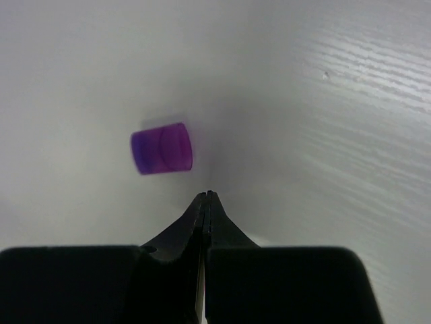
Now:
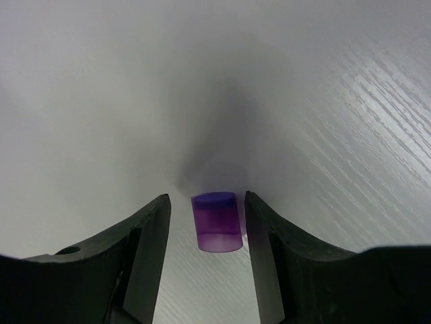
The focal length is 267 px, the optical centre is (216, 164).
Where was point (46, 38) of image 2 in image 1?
out of view
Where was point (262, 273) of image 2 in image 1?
on the gripper
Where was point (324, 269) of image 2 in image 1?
on the gripper
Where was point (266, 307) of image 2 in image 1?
on the gripper
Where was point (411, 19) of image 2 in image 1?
out of view
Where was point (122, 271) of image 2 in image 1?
on the gripper
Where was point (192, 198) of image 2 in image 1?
moved
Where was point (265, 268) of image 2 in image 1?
on the gripper
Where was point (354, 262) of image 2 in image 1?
on the gripper
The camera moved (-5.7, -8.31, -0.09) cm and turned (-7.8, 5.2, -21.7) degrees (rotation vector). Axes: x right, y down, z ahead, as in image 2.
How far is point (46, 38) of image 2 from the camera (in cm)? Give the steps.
In image 1: out of view, so can't triangulate
Estimated depth ≈ 15.8 cm
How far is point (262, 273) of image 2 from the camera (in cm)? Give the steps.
In image 1: it moves with the camera, so can't triangulate
Estimated depth ≈ 9.1 cm
